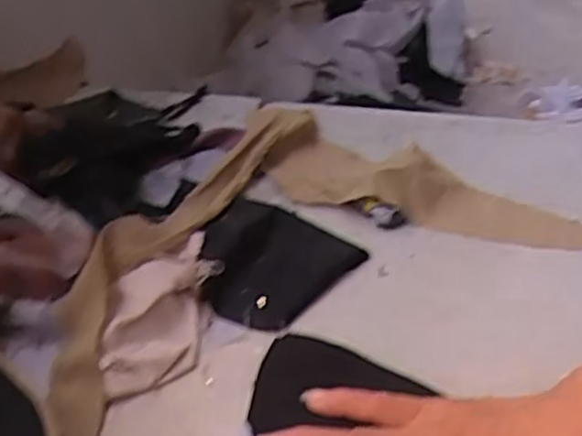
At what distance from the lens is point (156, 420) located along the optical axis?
1.447 feet

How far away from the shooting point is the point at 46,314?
0.48 m

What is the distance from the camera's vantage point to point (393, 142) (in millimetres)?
657

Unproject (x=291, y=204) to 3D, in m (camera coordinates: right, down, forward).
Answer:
(0.000, -0.011, 0.578)

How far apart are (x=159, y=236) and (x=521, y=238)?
0.911 feet

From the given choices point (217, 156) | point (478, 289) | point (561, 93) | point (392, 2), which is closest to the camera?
point (478, 289)

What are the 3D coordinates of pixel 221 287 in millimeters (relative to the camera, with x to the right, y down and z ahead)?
(-50, 50, 504)

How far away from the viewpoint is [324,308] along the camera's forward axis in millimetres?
488

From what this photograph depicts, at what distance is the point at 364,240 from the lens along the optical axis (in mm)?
530

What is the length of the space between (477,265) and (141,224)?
251 millimetres

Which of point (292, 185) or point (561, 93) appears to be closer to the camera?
point (292, 185)

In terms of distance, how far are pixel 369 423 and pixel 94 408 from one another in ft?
0.62

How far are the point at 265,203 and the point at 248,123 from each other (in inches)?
4.48

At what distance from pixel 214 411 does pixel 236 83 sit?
1059 mm

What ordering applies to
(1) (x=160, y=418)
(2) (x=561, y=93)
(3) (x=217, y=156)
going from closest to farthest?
(1) (x=160, y=418) < (3) (x=217, y=156) < (2) (x=561, y=93)

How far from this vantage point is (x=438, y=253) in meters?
0.52

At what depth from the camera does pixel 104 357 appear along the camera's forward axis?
1.481ft

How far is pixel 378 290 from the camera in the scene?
0.49 metres

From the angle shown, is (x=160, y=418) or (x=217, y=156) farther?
(x=217, y=156)

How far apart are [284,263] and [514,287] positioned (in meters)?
0.17

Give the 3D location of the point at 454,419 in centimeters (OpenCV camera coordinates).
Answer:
(7.7, 9.5, 32.4)

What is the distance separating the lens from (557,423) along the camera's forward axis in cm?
31.1

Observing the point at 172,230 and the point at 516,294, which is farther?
the point at 172,230
